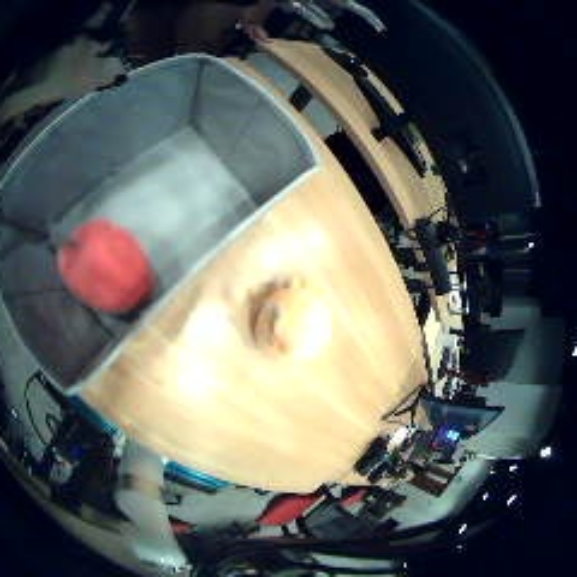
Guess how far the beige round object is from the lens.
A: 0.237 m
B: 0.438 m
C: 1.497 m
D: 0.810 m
A

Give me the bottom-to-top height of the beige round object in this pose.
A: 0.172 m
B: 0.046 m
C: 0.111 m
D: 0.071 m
C

